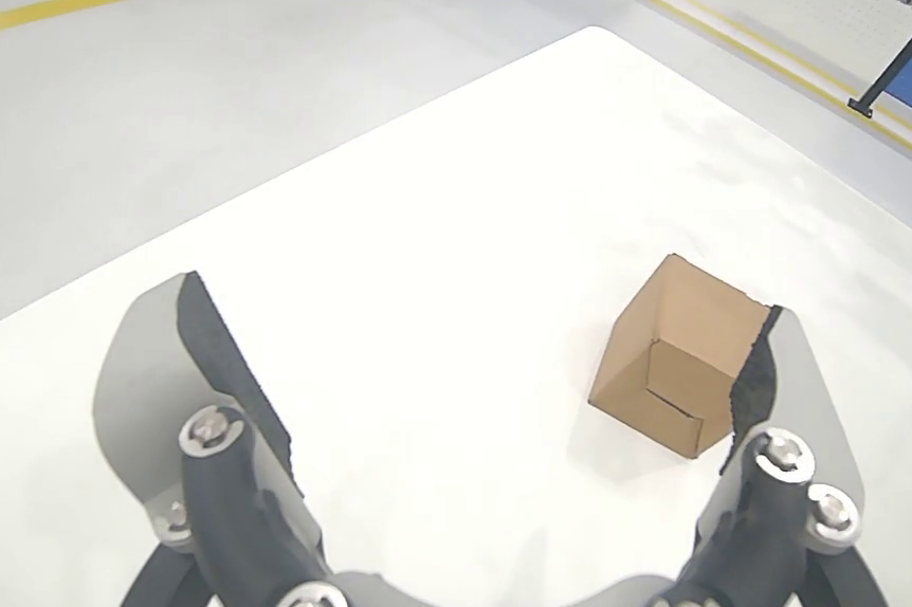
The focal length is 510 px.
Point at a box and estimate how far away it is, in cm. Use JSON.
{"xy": [676, 352], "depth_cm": 28.0}
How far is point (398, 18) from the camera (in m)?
1.883
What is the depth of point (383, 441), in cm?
27.5
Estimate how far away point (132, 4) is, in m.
1.500
